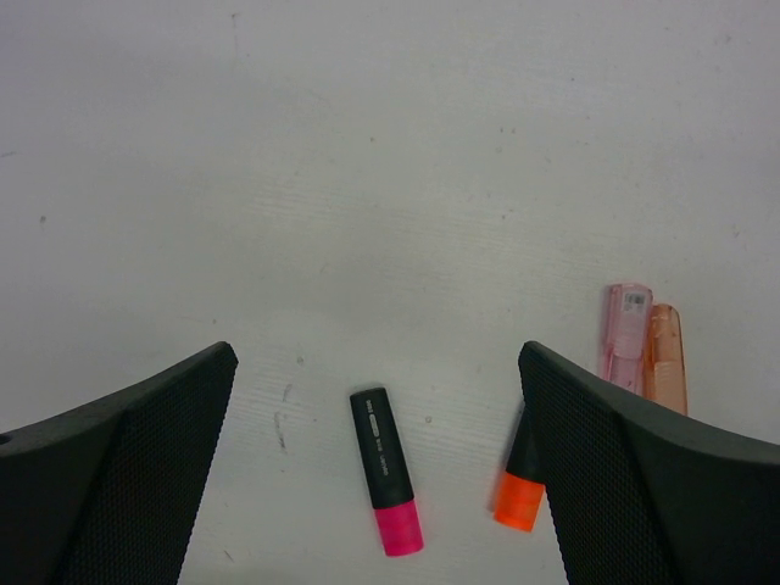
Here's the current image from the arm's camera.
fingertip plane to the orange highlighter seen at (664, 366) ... 3 inches
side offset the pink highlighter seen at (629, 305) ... right: 6 inches
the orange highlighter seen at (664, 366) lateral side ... right
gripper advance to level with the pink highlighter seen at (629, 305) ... 5 inches
